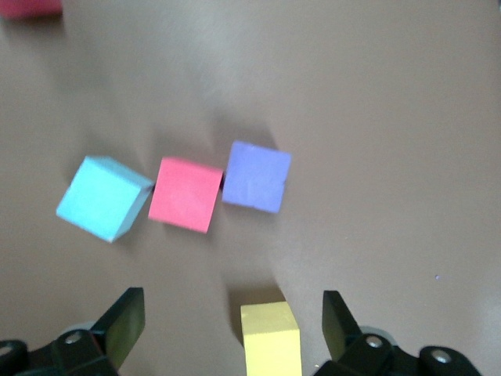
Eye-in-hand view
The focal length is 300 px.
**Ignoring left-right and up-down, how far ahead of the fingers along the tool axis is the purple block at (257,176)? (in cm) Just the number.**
14.1

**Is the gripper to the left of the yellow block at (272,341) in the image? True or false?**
true

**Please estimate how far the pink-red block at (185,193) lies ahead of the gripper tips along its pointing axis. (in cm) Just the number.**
13.4

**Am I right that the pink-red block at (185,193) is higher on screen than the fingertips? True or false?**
true

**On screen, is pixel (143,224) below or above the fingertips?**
above

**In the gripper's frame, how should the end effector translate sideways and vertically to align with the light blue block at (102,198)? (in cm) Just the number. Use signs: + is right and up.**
(-13.3, 4.4)

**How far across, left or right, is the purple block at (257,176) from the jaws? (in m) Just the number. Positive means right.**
0.015

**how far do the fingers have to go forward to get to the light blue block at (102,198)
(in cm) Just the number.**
12.8

